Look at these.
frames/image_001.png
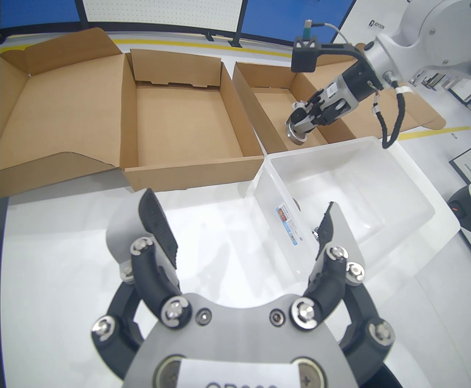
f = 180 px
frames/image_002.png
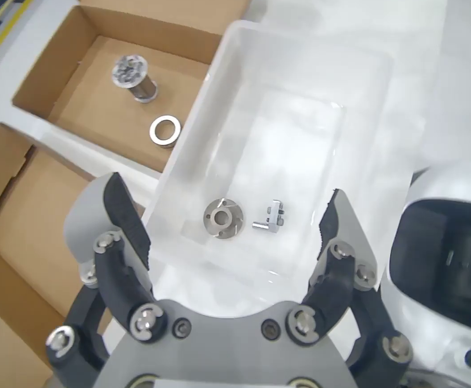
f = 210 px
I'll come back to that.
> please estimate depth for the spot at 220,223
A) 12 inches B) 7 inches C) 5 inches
A
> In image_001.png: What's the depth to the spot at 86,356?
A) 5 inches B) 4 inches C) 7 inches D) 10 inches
C
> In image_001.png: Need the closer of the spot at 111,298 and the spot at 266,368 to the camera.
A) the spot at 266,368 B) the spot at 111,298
A
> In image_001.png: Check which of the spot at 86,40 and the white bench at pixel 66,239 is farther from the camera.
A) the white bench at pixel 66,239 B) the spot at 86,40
B
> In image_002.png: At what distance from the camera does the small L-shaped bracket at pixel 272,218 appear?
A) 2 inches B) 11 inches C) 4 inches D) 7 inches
B
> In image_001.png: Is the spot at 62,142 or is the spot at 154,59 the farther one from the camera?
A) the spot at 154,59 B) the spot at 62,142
A
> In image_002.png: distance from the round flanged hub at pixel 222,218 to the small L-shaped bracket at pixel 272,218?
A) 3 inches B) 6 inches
A
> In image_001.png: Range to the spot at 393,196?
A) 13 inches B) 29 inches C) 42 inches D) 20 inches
A
